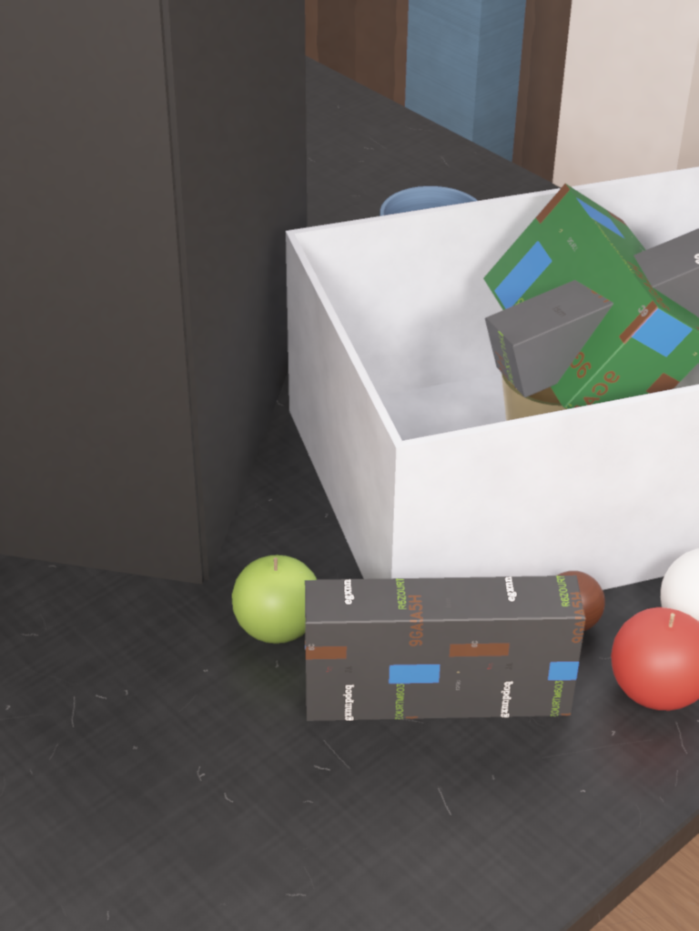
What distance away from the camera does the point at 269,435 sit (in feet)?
4.060

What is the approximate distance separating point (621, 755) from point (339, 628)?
7.97 inches

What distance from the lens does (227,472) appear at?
44.41 inches

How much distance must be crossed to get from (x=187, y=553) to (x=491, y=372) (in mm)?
336

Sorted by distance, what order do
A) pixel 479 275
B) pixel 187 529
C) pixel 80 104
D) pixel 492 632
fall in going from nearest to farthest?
1. pixel 80 104
2. pixel 492 632
3. pixel 187 529
4. pixel 479 275

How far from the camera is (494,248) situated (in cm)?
121.3

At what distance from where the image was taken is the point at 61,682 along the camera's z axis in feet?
3.412

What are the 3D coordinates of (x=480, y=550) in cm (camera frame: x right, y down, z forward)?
(8.8, 5.7, 104.6)

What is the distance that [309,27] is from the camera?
3.073 metres

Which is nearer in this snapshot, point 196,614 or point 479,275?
point 196,614

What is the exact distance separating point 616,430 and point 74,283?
35.8cm

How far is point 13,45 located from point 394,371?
1.588 ft

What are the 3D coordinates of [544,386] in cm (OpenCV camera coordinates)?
(13.6, -5.5, 108.4)

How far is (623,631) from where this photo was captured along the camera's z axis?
101.4cm

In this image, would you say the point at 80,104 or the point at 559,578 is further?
the point at 559,578

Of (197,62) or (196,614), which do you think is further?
(196,614)

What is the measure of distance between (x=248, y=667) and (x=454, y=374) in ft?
1.149

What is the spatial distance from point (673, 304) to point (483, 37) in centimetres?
161.7

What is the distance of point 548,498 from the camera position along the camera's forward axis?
1.033 metres

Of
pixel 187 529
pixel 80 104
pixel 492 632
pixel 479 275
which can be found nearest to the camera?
pixel 80 104

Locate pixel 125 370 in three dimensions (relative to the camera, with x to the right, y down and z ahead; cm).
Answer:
(-14.3, -6.1, 99.6)

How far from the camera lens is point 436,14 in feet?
8.611

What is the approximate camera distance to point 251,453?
3.940ft
